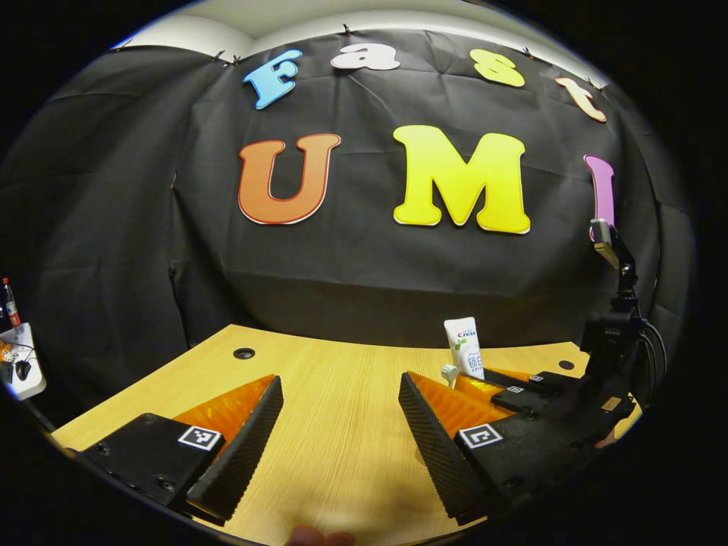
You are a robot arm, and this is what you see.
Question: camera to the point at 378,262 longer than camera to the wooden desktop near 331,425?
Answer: Yes

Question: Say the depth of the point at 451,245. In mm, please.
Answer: 524 mm

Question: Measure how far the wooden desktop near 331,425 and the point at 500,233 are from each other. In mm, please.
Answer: 559 mm

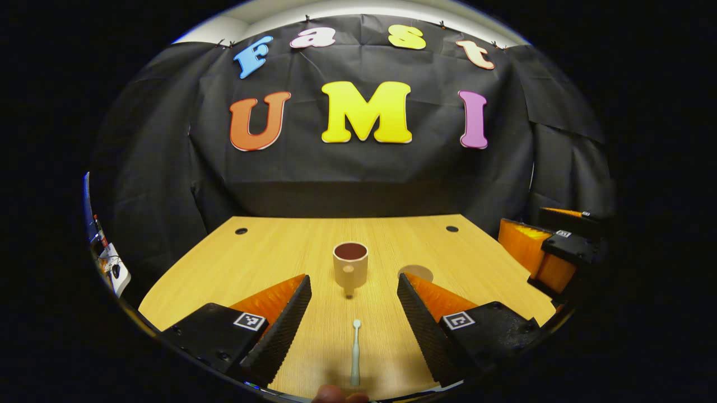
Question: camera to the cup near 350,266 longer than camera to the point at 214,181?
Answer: No

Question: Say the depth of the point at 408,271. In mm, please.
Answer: 412 mm

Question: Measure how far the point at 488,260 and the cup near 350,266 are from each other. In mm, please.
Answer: 417 mm

